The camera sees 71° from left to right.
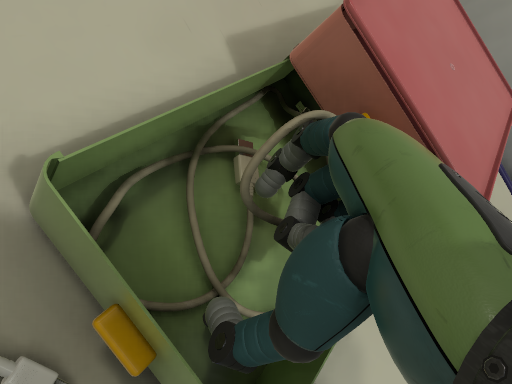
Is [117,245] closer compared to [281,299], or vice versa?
[281,299]

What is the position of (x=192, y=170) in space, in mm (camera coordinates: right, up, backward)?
(-36, 12, -201)

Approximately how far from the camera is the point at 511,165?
60.5 cm

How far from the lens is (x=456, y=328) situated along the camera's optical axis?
68 millimetres

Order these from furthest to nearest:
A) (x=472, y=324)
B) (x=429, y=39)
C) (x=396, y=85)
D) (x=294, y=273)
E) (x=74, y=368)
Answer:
1. (x=429, y=39)
2. (x=396, y=85)
3. (x=74, y=368)
4. (x=294, y=273)
5. (x=472, y=324)

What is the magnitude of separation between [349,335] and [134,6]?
0.866 ft

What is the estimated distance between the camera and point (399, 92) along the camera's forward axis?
0.198 m

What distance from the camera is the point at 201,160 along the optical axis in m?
0.217

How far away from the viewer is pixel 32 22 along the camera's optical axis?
18.7cm

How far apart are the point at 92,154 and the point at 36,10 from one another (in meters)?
0.105

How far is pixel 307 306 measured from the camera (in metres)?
0.105

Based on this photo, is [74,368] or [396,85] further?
[396,85]

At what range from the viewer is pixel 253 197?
0.762 ft

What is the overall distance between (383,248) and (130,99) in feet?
0.565

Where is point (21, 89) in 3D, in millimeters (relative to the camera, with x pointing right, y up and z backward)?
(-114, 50, -173)

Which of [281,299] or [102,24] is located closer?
[281,299]

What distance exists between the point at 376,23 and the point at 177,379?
0.704 feet

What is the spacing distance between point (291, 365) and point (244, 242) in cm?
7.0

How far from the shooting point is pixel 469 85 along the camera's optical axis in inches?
11.02

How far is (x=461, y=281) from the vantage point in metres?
0.072

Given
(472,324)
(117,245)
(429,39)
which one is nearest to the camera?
(472,324)

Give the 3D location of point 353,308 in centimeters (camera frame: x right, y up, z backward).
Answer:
(2.7, -3.3, -9.9)

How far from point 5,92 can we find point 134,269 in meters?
0.103
